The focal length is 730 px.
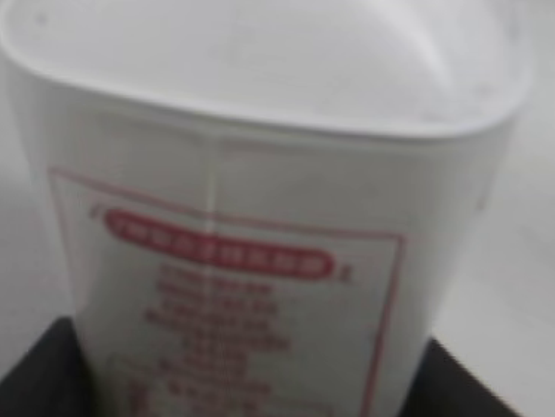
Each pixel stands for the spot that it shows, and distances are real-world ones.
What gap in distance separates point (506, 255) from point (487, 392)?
86 millimetres

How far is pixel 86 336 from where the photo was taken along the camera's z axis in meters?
0.101

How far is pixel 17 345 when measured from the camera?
0.148 meters

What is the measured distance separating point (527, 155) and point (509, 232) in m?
0.031

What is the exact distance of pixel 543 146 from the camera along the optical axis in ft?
0.687

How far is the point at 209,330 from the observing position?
89 mm

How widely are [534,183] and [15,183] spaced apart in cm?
13.4

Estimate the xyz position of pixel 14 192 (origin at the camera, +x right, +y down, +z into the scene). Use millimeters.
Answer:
(-65, -4, 177)

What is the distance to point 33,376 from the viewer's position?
0.318 ft

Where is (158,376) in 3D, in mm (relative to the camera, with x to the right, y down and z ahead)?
(-16, 22, 97)

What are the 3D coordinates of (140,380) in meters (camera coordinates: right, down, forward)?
(-0.019, 0.023, 0.099)

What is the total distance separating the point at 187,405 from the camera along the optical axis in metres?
0.100

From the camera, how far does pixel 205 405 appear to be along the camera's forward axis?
0.099 meters

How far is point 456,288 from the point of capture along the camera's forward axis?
17.0 cm

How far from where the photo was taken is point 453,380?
10.0 centimetres
